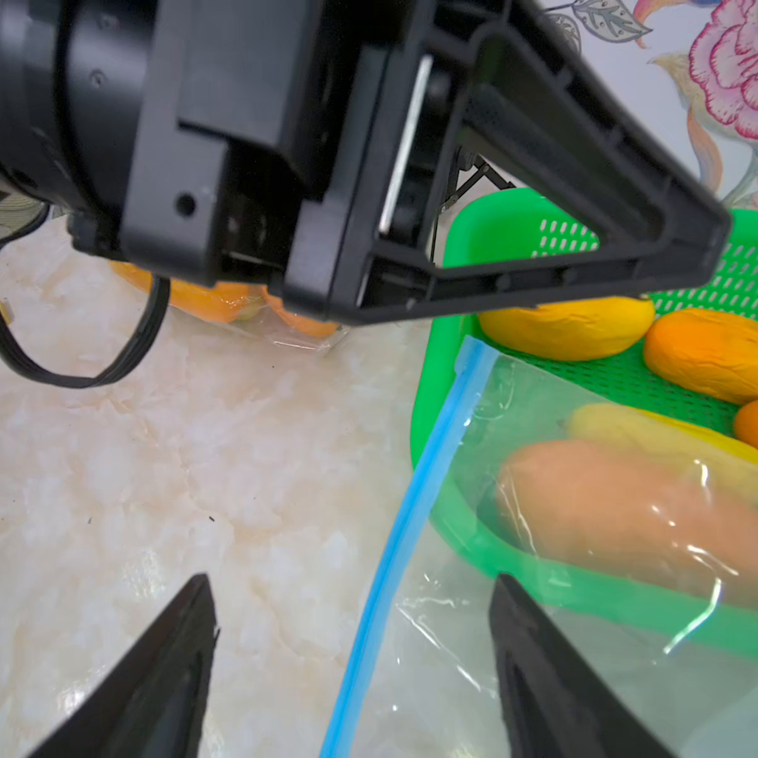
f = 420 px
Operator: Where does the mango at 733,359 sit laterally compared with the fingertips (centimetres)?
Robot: 24.5 cm right
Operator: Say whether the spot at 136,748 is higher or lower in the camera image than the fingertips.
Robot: lower
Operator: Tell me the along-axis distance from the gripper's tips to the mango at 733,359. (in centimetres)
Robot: 19.0 cm
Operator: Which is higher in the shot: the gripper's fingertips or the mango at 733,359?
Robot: the mango at 733,359
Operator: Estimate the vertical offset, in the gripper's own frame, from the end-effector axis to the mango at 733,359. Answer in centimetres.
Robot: 3.4 cm down
